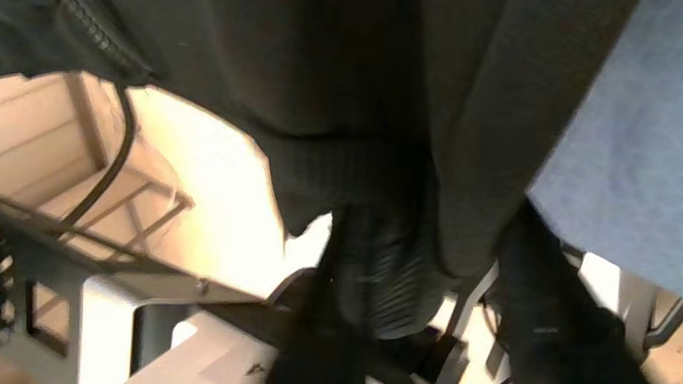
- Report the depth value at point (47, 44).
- 25.4 cm.
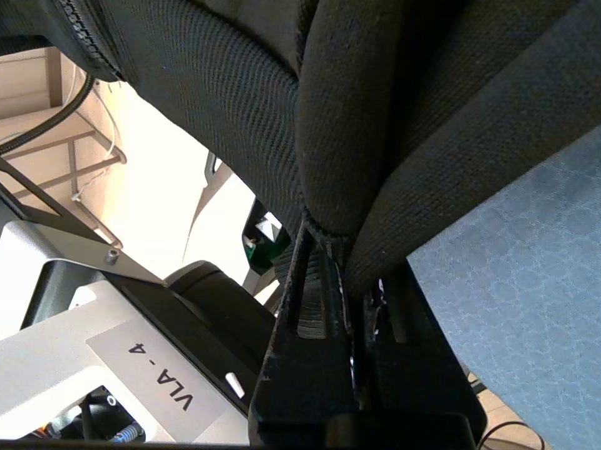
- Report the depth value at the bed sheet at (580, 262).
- 10.3 cm.
